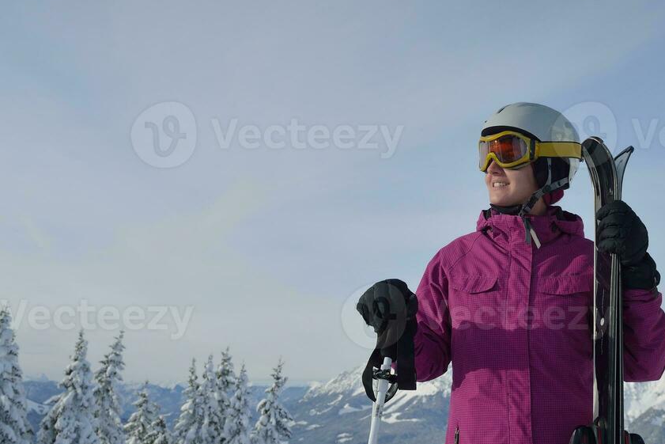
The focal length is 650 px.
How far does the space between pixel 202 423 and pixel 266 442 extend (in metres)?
2.15

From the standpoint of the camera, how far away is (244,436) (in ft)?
70.2

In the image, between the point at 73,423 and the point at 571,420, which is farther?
the point at 73,423

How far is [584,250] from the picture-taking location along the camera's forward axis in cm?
348

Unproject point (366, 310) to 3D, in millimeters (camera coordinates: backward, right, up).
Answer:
(-3636, 204, -485)

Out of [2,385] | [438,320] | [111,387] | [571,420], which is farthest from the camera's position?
[111,387]

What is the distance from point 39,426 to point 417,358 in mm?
20468

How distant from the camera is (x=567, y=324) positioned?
3.30 meters

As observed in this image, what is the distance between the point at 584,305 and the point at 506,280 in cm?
43

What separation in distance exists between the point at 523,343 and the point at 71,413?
766 inches

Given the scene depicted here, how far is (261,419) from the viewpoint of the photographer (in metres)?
22.2

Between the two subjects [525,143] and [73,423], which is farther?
[73,423]

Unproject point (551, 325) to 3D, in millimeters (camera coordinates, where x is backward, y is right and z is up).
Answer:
(-3307, 1142, -543)

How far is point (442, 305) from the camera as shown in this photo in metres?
3.84

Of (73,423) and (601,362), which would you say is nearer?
(601,362)

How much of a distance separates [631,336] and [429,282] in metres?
1.19

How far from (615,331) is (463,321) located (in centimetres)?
81

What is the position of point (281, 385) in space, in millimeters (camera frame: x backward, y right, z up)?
(-22744, -1527, -5387)

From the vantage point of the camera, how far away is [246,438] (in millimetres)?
21387

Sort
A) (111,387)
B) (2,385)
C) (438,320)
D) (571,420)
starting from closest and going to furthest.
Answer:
(571,420) < (438,320) < (2,385) < (111,387)

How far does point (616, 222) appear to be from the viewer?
301 centimetres

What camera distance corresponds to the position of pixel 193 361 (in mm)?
26111

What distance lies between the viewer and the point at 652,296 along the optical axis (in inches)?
124
